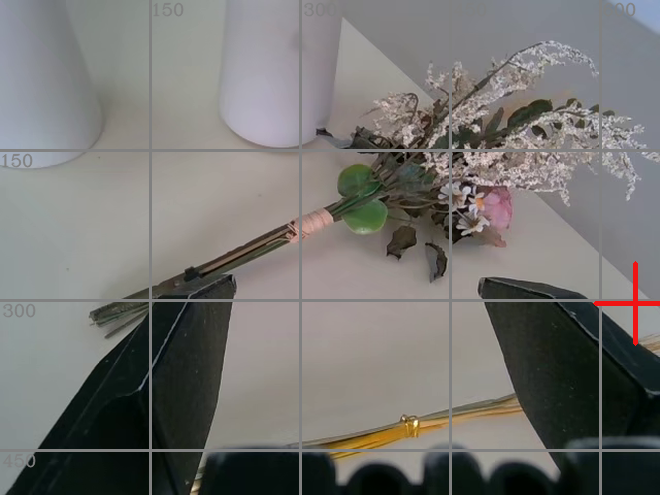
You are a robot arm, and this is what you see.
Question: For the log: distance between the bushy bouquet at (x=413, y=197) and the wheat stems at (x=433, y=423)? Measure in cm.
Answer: 13.2

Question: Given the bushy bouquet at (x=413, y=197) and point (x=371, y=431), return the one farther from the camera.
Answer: bushy bouquet at (x=413, y=197)

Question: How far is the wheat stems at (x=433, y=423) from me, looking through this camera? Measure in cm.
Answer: 21.6

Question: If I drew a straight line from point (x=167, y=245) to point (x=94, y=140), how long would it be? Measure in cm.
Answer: 9.7

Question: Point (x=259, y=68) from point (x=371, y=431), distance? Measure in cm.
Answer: 21.2

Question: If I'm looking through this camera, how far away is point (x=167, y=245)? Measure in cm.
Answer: 23.9

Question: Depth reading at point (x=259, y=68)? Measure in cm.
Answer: 24.2

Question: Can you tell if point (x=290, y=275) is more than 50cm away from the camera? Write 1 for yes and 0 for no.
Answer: 0

